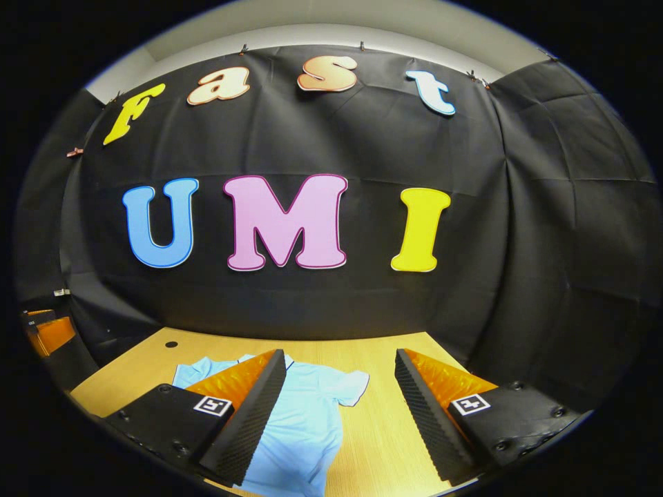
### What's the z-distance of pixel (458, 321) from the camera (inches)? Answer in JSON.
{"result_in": 28}

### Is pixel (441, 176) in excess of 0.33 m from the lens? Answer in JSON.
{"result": true}

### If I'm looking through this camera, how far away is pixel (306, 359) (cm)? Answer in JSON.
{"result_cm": 62}

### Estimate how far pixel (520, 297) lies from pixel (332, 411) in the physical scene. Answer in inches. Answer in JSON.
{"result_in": 28}

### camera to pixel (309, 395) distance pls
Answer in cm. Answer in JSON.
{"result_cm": 44}

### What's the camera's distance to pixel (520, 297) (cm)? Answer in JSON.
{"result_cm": 54}

